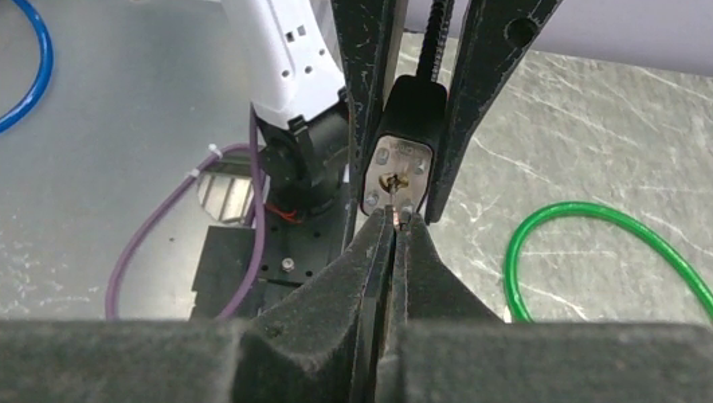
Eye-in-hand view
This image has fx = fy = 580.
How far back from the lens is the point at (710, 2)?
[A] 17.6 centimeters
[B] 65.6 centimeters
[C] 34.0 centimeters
[B]

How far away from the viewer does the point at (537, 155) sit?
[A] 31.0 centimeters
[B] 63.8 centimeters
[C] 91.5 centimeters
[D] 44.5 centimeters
[B]

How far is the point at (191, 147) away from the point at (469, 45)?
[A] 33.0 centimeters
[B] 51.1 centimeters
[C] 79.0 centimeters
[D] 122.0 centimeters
[B]

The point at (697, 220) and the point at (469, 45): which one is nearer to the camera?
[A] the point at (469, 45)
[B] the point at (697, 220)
[A]

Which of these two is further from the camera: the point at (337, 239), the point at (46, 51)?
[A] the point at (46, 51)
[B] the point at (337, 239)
[A]

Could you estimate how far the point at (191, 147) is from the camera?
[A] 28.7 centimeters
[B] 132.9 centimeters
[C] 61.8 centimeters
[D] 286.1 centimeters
[C]

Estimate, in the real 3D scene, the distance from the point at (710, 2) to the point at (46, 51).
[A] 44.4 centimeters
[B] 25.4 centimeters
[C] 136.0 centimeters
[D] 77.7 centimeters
[D]

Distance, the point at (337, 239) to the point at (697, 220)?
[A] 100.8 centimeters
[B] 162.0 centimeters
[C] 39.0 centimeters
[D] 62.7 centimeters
[C]

